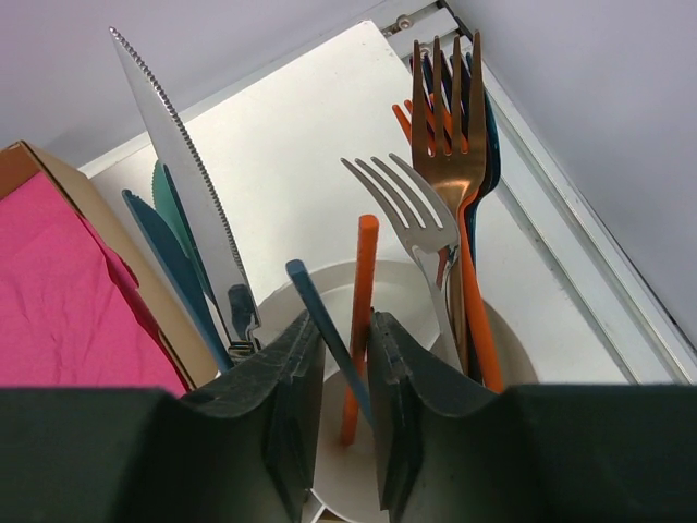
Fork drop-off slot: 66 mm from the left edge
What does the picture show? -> A dark gripper reaches towards white containers holding knives and forks in several colours, with a cardboard box lined in pink on the left.
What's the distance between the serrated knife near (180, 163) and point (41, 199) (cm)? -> 19.7
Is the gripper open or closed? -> Nearly closed
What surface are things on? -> A flat white surface
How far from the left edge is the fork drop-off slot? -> The fork drop-off slot is 66 mm from the left edge.
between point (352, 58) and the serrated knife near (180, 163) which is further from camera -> point (352, 58)
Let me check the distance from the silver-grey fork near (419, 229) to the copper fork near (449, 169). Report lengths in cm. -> 2.5
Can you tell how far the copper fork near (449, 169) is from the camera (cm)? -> 16.0
